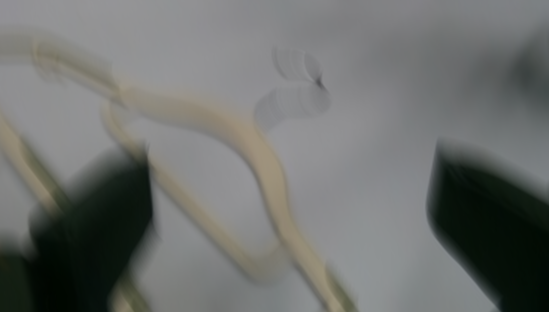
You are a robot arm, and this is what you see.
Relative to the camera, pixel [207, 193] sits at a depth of 19.0 cm.
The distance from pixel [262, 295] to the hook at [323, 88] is 16.1 cm.
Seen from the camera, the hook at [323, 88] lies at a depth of 25.5 cm.
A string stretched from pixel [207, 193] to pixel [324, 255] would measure 7.4 cm.
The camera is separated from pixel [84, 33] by 27.1 cm.
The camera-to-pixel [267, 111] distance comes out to 23.5 cm.
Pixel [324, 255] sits 17.4 cm from the camera.
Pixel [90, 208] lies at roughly 6.4 cm from the camera.
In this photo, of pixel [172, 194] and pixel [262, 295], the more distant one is pixel [172, 194].
